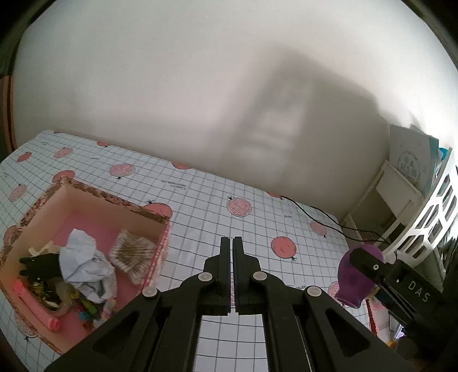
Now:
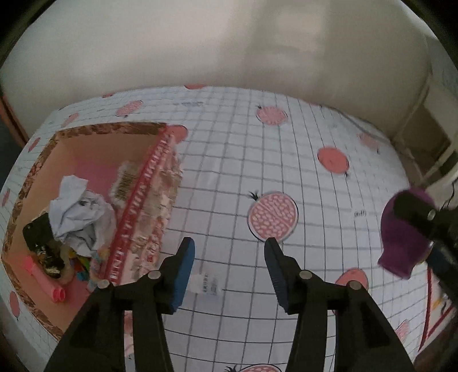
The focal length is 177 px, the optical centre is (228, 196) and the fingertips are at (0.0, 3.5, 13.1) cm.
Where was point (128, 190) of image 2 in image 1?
[127, 256]
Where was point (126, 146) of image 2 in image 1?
[130, 221]
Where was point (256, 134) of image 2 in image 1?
[225, 224]
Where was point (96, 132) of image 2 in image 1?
[104, 198]
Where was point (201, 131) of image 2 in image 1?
[183, 214]
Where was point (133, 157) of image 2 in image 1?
[131, 229]
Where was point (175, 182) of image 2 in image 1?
[164, 257]
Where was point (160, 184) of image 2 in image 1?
[160, 261]
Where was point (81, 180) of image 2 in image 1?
[90, 238]
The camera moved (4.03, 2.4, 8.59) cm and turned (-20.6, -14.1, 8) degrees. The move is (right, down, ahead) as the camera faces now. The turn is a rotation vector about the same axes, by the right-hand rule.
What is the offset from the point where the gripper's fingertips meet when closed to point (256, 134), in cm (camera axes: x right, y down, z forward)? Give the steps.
Match in image 1: (225, 224)
Lens distortion: too large to triangulate
Depth by eye ≈ 29.4 cm
Right of the camera ≈ 5.0 cm
Down from the camera ≈ -10.9 cm
From the fingertips = (right, down, depth) - fingertips = (5.0, -10.9, 29.4) - (0.0, 3.5, 13.1) = (5.0, -14.4, 16.3) cm
Between the fingers? no
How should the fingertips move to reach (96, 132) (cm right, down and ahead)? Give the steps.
Match in image 1: (104, 198)
Lens distortion: too large to triangulate
Depth by eye ≈ 17.4 cm
Right of the camera ≈ -17.5 cm
Down from the camera ≈ -8.4 cm
From the fingertips = (right, down, depth) - fingertips = (-17.5, -8.4, 17.4) - (0.0, 3.5, 13.1) = (-17.5, -11.9, 4.3) cm
Between the fingers? no
